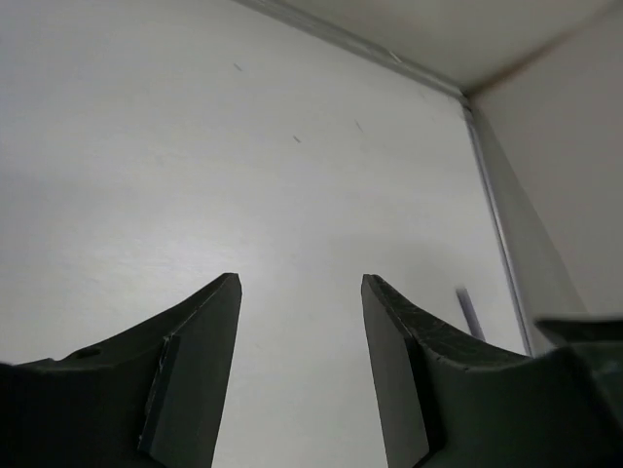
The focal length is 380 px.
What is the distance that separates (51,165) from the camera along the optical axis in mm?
268

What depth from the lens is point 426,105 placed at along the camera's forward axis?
596mm

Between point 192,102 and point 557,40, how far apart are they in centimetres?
61.6

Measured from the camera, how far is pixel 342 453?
332 millimetres

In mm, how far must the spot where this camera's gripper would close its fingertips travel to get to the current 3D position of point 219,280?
31

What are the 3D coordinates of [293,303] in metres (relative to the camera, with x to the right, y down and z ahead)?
(-0.019, 0.058, 0.348)

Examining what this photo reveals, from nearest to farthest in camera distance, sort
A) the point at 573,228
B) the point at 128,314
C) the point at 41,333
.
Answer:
the point at 41,333 → the point at 128,314 → the point at 573,228

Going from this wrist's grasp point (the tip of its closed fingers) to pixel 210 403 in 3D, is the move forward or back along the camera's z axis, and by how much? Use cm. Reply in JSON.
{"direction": "back", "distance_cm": 4.1}

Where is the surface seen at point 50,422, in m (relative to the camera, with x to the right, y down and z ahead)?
(-0.034, 0.023, 0.048)

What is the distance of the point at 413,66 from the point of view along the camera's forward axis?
0.61 metres

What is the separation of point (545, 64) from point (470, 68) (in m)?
0.12

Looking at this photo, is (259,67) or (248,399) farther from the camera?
(259,67)

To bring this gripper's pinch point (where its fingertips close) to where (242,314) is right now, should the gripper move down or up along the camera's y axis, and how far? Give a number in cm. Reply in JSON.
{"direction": "down", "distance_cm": 4.6}

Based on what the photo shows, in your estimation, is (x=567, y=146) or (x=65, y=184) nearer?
(x=65, y=184)

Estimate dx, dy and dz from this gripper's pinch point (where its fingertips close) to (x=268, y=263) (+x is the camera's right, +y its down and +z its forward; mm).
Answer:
(-36, 6, 196)

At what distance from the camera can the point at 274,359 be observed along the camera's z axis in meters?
0.32

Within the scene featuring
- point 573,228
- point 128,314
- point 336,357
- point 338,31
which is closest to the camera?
point 128,314

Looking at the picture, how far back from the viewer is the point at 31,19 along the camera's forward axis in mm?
290

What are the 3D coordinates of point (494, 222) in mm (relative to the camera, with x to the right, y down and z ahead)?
(290, -27, 611)

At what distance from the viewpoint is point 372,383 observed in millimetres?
373

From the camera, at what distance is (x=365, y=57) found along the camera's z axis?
53.7cm

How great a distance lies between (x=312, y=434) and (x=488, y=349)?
0.29 meters

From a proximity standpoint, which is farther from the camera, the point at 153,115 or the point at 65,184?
the point at 153,115

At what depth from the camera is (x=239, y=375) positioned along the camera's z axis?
301 mm

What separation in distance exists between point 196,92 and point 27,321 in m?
0.23

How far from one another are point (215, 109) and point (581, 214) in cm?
56.7

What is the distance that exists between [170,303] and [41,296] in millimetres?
81
